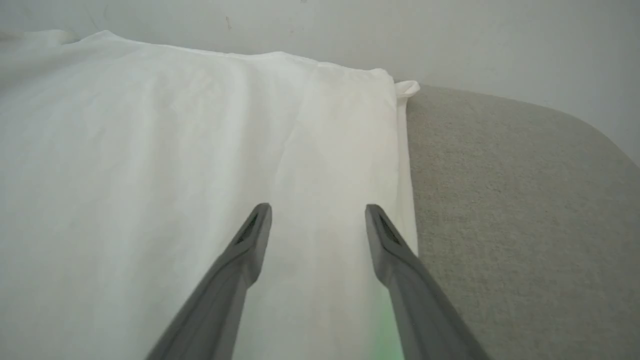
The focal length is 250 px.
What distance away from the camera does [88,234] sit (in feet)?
0.399

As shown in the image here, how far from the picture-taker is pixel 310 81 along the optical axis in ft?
0.787

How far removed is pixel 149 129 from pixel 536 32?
0.508 metres

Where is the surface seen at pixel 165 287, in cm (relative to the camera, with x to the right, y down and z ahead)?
(-7.0, 4.9, 11.1)

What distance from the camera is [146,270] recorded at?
0.374 ft

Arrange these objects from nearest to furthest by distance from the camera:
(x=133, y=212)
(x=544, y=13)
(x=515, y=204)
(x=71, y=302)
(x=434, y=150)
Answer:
(x=71, y=302), (x=133, y=212), (x=515, y=204), (x=434, y=150), (x=544, y=13)

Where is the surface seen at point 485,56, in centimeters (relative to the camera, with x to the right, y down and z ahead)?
(26.5, -19.6, 38.1)

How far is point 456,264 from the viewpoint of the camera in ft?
0.431

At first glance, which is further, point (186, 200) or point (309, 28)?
point (309, 28)

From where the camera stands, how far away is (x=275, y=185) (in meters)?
0.149

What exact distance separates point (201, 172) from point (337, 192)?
84 mm

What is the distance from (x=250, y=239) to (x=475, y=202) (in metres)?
0.149

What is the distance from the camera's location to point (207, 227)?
0.423ft

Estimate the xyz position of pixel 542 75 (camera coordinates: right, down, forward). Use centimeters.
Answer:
(36.7, -17.0, 38.7)

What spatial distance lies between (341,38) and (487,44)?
8.86 inches

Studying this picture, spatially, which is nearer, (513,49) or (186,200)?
(186,200)

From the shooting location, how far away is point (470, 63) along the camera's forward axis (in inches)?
15.41

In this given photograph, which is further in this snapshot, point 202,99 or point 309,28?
point 309,28

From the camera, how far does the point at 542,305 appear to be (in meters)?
0.121

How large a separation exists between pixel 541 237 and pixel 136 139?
0.271m

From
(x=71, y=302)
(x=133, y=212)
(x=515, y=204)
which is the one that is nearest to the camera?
(x=71, y=302)

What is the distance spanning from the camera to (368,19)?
1.205 ft

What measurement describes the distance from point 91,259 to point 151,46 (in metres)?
0.275
